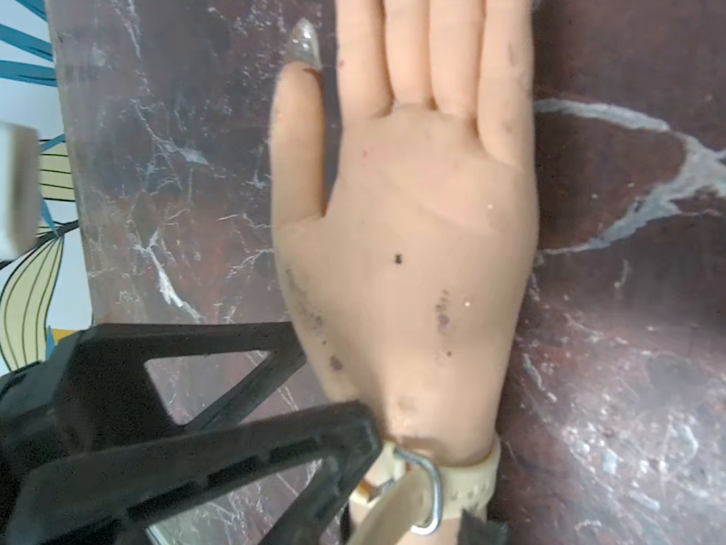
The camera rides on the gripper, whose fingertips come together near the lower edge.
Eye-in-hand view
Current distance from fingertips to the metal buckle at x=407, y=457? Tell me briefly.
About 40 mm.
